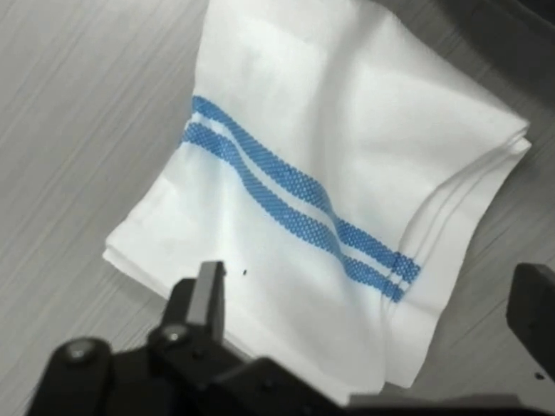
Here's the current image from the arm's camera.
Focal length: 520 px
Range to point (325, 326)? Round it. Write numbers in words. Twenty-four centimetres
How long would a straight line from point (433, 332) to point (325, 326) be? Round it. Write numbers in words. Five centimetres
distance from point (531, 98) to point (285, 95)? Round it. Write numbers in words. Eleven centimetres
